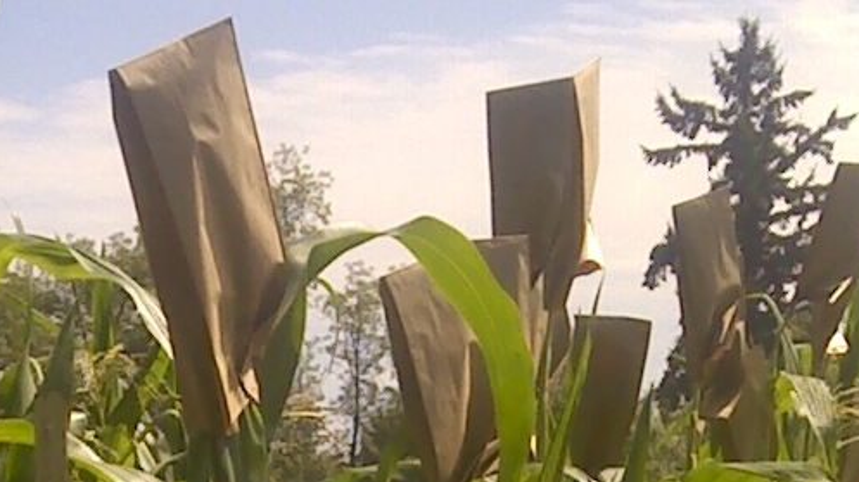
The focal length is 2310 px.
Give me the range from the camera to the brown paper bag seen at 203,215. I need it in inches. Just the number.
83.2
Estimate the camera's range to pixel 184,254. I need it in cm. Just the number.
210.4
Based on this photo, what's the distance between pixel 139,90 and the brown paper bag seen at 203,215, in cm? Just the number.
12.7
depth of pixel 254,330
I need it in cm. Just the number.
216.8
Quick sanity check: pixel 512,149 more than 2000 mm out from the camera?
Yes
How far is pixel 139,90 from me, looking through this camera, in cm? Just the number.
206.7
